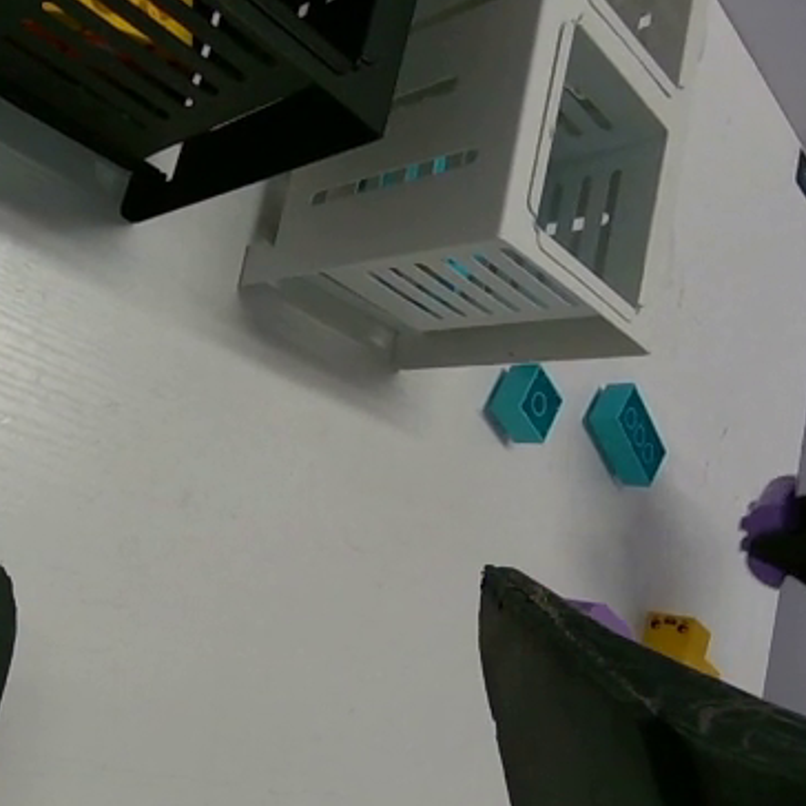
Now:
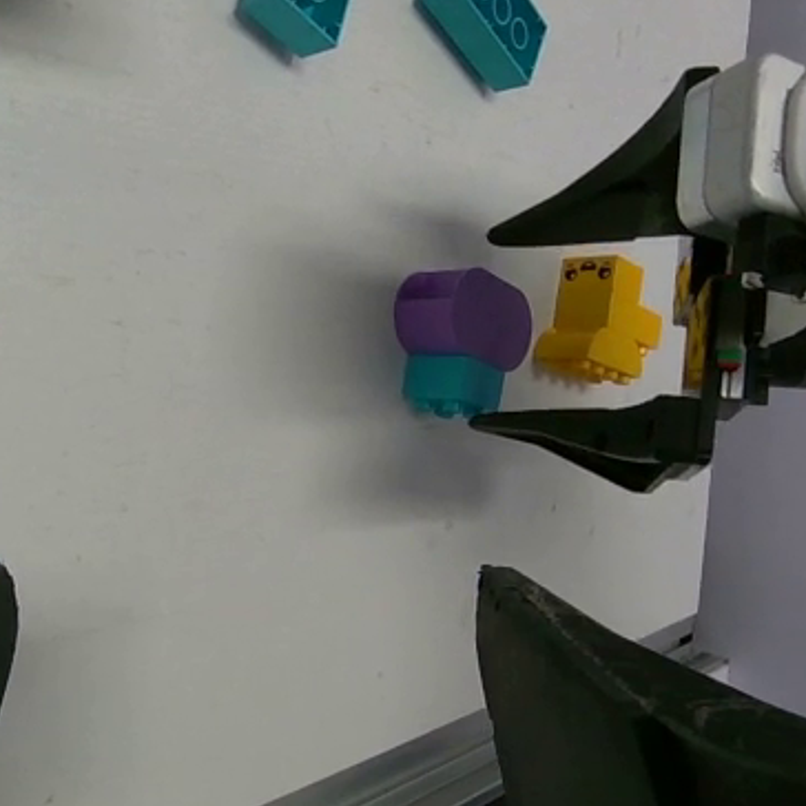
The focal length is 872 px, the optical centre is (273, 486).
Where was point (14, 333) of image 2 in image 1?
[326, 574]
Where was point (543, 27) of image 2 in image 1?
[663, 452]
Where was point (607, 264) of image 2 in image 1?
[685, 623]
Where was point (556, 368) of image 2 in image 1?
hidden
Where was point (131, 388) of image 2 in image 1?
[376, 628]
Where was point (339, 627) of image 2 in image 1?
out of view
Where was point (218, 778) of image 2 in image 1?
out of view
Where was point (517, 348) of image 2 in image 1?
hidden
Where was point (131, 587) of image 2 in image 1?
[341, 769]
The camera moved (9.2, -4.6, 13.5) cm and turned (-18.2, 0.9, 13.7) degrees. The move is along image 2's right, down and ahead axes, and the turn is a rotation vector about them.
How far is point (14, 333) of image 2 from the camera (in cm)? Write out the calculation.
Same point in image 1: (326, 574)
Lens distortion: small
Corrected for the turn = (326, 574) rotated by (18.2, -0.9, -13.7) degrees = (299, 283)
Parallax in x = 299 − 14 = 285 px
Pixels from centre = 299 − 273 = 26 px
Depth = (focal length × move right − pixels from centre × move ahead) ÷ parallax = (872 × 9.2 − 26 × 13.5) ÷ 285 = (8022.4 − 351) ÷ 285 = 7671.4 ÷ 285 = 26.9 cm
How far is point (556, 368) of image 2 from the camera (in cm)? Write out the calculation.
Same point in image 1: hidden, so can't triangulate
Estimated depth ≈ 46.9 cm
